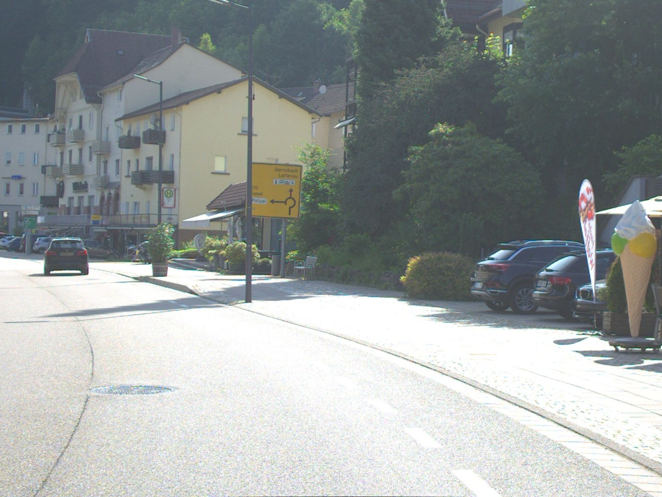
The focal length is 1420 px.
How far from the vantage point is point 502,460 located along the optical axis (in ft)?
30.7

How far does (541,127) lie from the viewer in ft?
135

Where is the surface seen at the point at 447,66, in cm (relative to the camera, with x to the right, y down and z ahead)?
(442, -682, 5361)

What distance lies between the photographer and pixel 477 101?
44.1 metres

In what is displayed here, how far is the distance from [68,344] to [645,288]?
799 cm

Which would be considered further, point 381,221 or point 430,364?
point 381,221

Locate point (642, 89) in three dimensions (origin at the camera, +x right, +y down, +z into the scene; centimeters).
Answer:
(928, -470, 4215)

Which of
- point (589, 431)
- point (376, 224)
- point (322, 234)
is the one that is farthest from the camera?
point (322, 234)

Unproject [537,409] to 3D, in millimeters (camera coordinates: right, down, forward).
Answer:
(1811, 1404, 12421)

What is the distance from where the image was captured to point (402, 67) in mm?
53134

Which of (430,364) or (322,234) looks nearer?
(430,364)

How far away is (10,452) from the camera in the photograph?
32.1 ft

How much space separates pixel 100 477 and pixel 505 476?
252 cm

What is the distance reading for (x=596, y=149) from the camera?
4103 centimetres

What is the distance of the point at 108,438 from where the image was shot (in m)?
10.6

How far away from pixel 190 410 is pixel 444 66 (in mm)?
42579

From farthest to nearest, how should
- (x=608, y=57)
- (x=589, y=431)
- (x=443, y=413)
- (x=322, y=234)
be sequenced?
(x=322, y=234) → (x=608, y=57) → (x=443, y=413) → (x=589, y=431)

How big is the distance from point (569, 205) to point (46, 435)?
33376mm

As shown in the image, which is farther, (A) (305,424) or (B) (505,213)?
(B) (505,213)

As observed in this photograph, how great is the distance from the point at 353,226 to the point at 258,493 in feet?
142

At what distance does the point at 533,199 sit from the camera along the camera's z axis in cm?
3997

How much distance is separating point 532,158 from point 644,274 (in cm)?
2125

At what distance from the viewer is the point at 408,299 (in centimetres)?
3417
